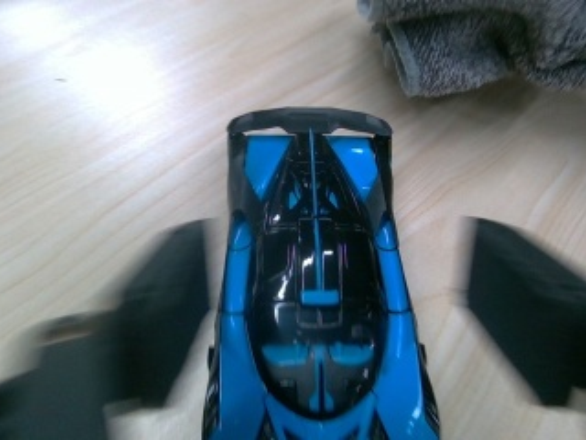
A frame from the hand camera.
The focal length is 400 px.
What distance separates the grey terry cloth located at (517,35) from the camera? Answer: ~7.3 in
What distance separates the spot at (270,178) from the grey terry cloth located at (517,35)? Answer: ~5.5 in
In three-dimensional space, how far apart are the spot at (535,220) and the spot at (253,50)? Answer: ~7.4 in
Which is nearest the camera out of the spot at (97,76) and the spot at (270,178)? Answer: the spot at (270,178)
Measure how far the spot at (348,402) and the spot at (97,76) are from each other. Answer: ~8.7 in
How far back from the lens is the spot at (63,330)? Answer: ~2.5 in
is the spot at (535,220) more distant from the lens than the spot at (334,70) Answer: no
